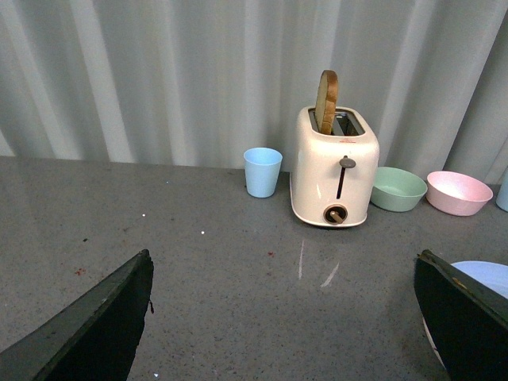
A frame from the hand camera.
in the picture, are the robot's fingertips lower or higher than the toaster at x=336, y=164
lower
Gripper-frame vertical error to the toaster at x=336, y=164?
down by 5.5 in
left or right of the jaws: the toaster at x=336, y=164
right
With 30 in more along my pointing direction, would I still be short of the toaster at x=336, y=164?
no
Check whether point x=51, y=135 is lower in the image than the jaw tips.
no
